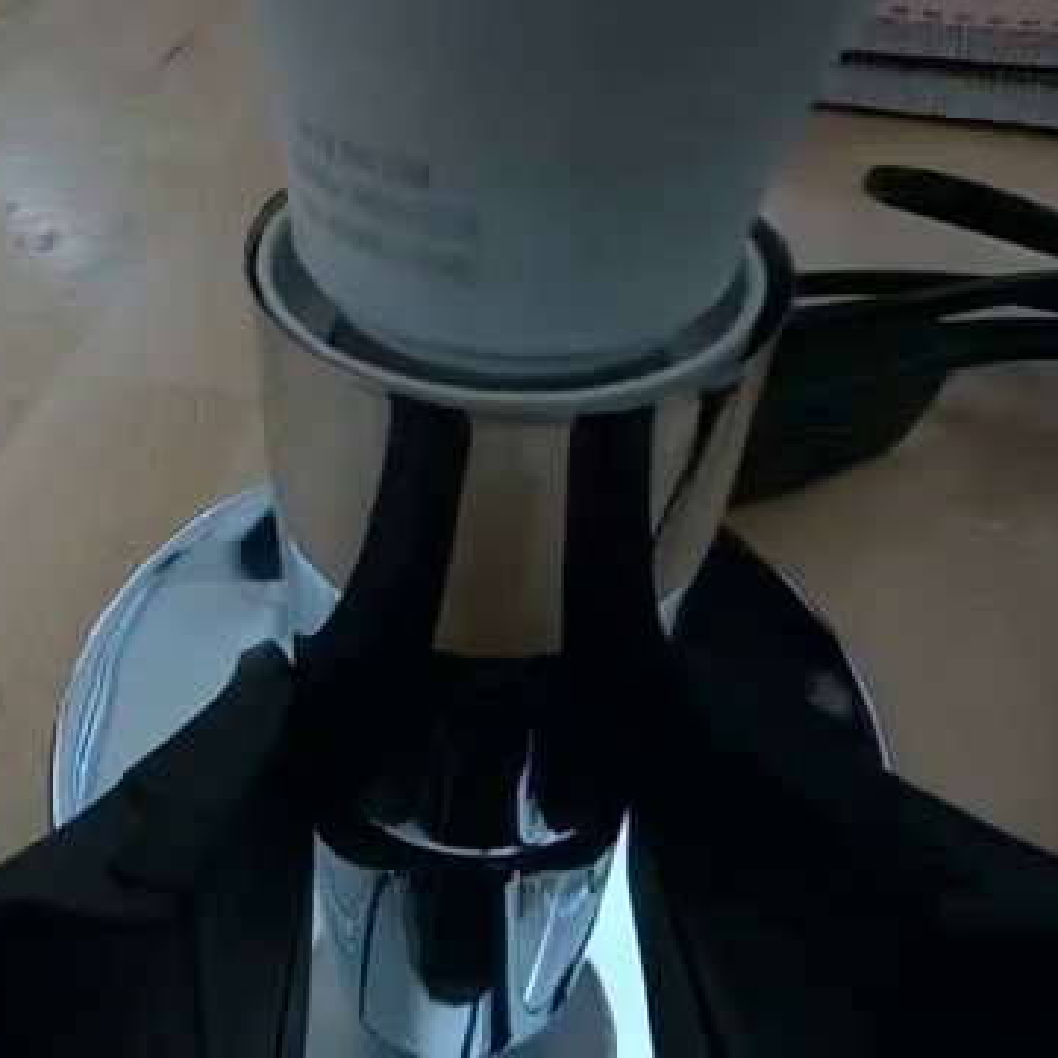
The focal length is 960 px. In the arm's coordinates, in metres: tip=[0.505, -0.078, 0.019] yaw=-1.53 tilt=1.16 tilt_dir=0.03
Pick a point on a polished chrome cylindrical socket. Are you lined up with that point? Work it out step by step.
Polished chrome cylindrical socket: pixel (506, 677)
Where the gripper would land, going straight down: (463, 805)
Error right in the picture ≈ -0.001 m
Error up in the picture ≈ -0.017 m, ignoring height (the point only appears above the landing spot because of the viewpoint)
Picture right, in the arm's axes = (cos(yaw), sin(yaw)) = (cos(-1.53), sin(-1.53)) = (0.041, -0.999)
Picture up, in the arm's axes = (-sin(yaw), cos(yaw)) = (0.999, 0.041)
Move = error right × picture right + error up × picture up = -0.001 × (0.041, -0.999) + (-0.017) × (0.999, 0.041) = (-0.017, 0.000) m
New position = tip + move = (0.505, -0.078) + (-0.017, 0.000) = (0.488, -0.078) m
Length of the move = √((-0.017)² + 0.000²) = 0.017 m
Lined up (within 0.02 m)? 0.017 < 0.02, so yes
